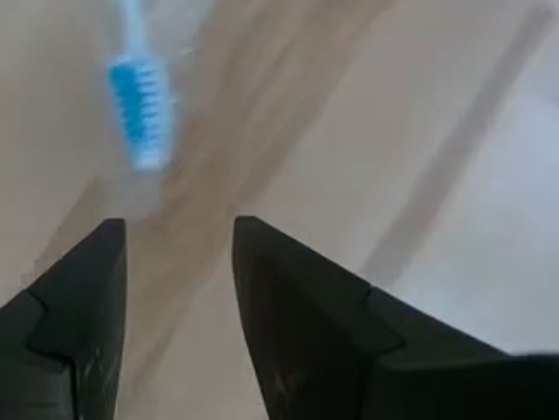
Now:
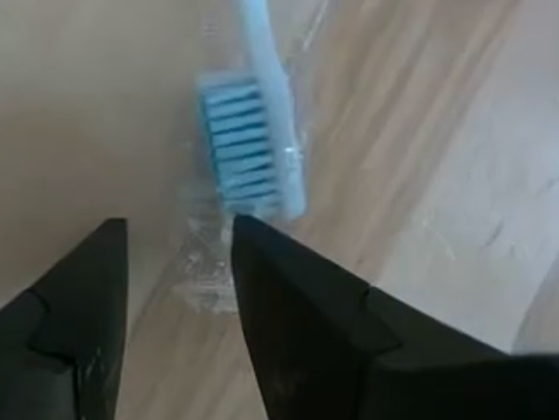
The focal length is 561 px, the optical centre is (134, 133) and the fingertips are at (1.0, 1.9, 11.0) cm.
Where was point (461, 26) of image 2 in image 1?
[328, 26]
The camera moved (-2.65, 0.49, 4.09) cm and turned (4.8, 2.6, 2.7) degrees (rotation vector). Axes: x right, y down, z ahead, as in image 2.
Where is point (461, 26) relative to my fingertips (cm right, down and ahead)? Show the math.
Match in image 1: (328, 26)
Lens distortion: small
With the camera's turn undone = (328, 26) rotated by (-4.8, -2.6, -2.7) degrees = (294, 67)
Parallax in x = 294 - 461 = -167 px
Pixels from centre = 294 - 134 = 160 px
Depth = (focal length · move right - pixels from centre · move ahead) / parallax = (561 · (-2.65) - 160 · 4.09) / (-167) = (-1486.65 - 654.4) / (-167) = -2141.05 / (-167) = 12.8 cm
Right of the camera = (x - centre x) · depth / focal length = (461 - 134) · 12.8 / 561 = 7.5 cm
Down from the camera = (y - centre y) · depth / focal length = (26 - 133) · 12.8 / 561 = -2.4 cm
Offset = (right, down, depth) - fingertips = (7.5, -2.4, 12.8) - (1.0, 1.9, 11.0) = (6.5, -4.3, 1.8) cm
Between the fingers? no
